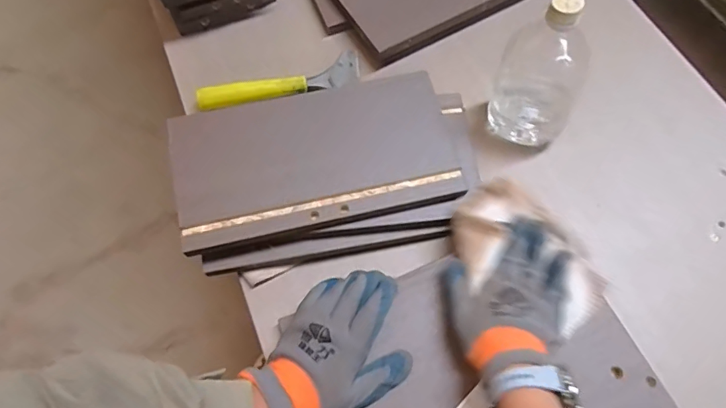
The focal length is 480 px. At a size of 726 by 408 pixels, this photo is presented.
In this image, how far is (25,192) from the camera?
5.097 feet

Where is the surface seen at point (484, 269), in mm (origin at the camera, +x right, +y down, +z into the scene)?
(114, 62, 453)

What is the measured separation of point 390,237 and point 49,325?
139.8 centimetres

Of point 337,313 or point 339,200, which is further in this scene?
point 339,200

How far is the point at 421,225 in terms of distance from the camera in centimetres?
53.3

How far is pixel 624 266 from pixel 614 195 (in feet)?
0.294

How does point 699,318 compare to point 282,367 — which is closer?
point 282,367

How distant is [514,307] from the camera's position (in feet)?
1.425

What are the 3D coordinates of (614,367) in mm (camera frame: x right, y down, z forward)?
(241, 156, 459)

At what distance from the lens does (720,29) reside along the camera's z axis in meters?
1.576

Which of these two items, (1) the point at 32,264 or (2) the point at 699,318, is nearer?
(2) the point at 699,318

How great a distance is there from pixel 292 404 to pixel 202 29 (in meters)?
0.540

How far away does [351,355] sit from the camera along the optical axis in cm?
43.7

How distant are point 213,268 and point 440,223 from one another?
9.93 inches

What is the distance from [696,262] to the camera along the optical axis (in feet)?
1.776

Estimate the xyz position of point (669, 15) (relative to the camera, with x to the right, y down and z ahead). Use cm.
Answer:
(107.0, -65.6, 167.5)

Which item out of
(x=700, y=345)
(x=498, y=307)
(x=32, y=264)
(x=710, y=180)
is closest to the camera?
(x=498, y=307)

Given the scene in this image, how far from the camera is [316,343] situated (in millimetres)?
441

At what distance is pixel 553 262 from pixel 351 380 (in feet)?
0.774

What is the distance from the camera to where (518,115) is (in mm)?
588

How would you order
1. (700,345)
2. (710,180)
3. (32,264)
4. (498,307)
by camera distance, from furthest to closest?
(32,264), (710,180), (700,345), (498,307)

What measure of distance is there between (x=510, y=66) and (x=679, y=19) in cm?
154.2

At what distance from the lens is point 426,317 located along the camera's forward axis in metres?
0.483
